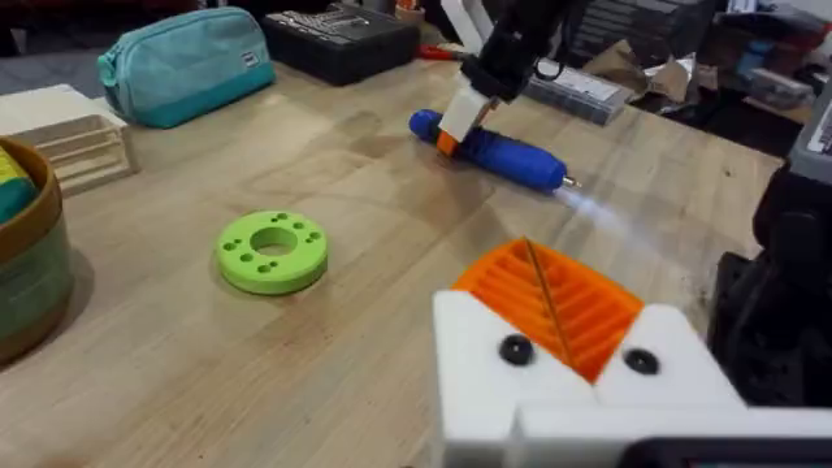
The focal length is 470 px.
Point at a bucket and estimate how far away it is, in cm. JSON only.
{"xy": [35, 273], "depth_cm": 27.8}
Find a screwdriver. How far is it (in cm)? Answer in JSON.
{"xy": [507, 156], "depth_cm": 55.0}
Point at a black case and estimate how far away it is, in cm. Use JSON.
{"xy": [347, 43], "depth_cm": 69.1}
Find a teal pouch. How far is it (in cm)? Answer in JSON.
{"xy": [186, 64], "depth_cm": 54.7}
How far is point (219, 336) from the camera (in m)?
0.334
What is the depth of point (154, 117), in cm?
52.8
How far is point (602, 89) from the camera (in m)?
0.794
